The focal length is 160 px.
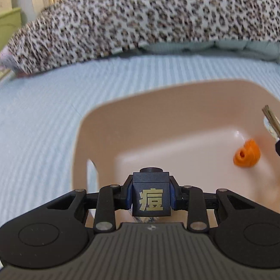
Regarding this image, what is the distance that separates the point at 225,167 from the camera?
0.250 m

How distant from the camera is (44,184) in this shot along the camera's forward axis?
0.861 ft

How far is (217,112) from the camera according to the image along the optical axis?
0.266 m

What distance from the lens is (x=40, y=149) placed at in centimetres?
31.6

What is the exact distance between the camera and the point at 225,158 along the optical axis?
260mm

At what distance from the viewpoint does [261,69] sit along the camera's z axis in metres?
0.439

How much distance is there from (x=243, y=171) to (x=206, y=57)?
0.475 meters

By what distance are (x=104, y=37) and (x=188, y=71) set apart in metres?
0.329

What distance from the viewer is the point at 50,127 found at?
0.355m

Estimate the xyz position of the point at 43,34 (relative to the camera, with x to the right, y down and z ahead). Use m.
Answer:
(-0.429, -0.448, 0.488)

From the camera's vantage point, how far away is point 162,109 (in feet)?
0.801

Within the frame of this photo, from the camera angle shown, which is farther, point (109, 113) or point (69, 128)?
point (69, 128)

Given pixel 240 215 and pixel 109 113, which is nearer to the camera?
pixel 240 215

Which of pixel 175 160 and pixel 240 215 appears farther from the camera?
pixel 175 160

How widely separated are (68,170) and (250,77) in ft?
1.883

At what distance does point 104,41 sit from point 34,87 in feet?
1.098

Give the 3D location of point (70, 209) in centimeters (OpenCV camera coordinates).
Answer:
(-3.6, 3.5, 7.0)
